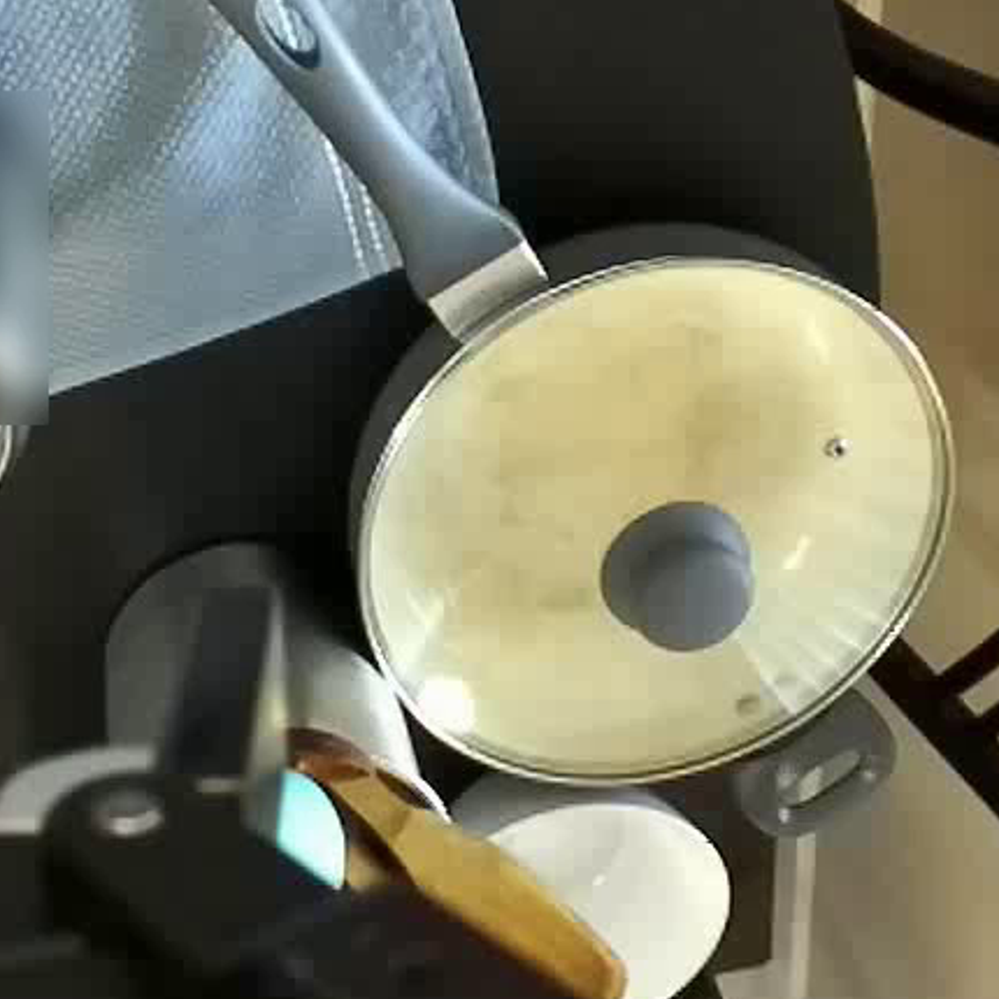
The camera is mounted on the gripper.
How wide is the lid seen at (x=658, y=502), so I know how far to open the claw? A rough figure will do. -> Around 26cm
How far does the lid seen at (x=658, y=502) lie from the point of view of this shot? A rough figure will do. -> Around 74cm
